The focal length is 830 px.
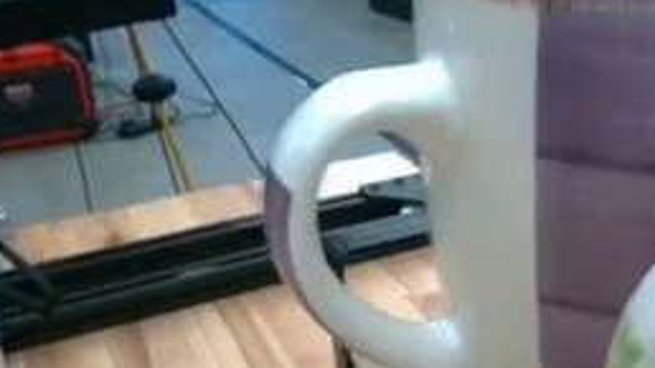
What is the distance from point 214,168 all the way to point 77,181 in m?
0.471

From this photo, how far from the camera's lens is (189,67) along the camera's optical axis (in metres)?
4.198

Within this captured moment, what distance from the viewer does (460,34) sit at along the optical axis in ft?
0.429

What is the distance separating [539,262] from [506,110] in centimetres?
2.6

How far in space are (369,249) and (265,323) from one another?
0.102 meters

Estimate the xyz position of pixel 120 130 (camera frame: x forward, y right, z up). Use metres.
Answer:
(3.427, -0.808, 0.199)

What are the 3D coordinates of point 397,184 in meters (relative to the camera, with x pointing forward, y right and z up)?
(0.646, 0.056, -0.001)

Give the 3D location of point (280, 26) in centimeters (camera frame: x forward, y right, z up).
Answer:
(497.9, -25.3, 89.4)

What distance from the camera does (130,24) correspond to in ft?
3.126

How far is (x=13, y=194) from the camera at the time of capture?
294.4 centimetres

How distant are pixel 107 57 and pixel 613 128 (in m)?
3.860

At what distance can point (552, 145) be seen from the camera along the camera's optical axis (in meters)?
0.124

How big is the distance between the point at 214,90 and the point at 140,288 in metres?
3.457

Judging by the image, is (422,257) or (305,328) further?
(422,257)

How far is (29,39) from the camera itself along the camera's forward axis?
2.859ft

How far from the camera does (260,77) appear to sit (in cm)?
409.0

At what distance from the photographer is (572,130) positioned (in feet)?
0.399

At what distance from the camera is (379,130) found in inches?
5.50

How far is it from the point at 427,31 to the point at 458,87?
13 mm
